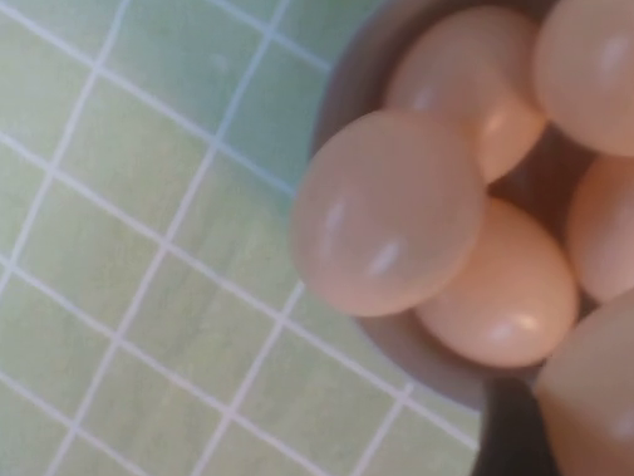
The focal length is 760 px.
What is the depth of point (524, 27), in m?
0.189
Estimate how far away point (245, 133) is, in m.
0.247
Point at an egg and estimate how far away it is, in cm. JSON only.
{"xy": [465, 74], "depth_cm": 18.6}
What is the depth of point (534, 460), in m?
0.091
